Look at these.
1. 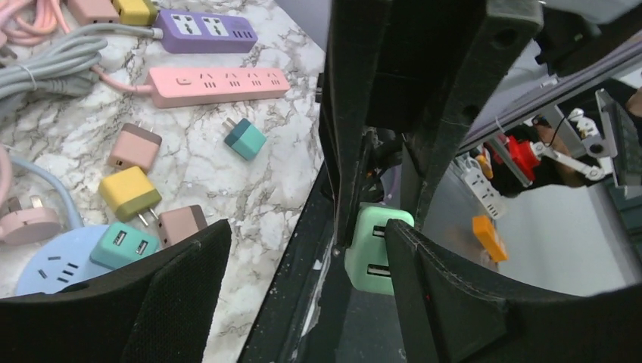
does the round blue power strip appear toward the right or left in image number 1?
left
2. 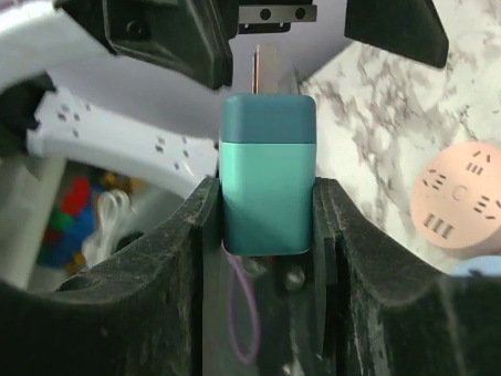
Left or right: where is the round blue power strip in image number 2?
right
